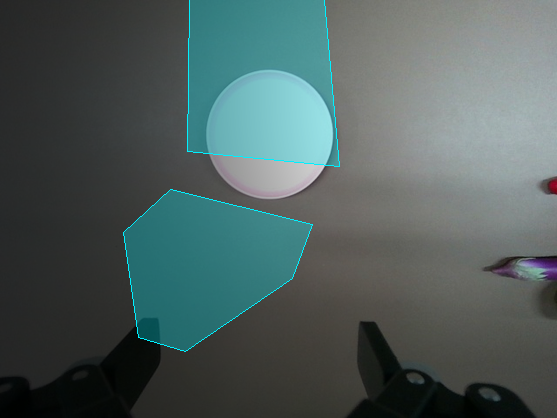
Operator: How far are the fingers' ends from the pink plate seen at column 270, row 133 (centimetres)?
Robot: 42.8 cm
